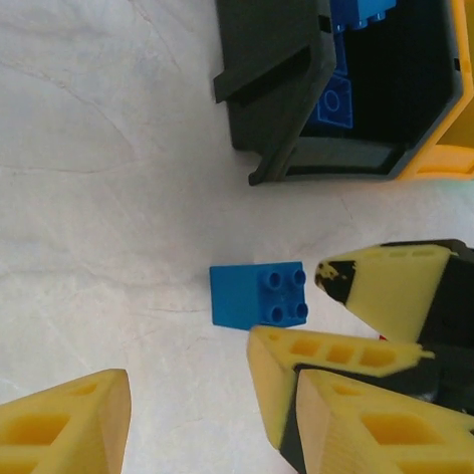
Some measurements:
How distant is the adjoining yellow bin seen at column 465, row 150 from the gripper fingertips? 0.292 metres.
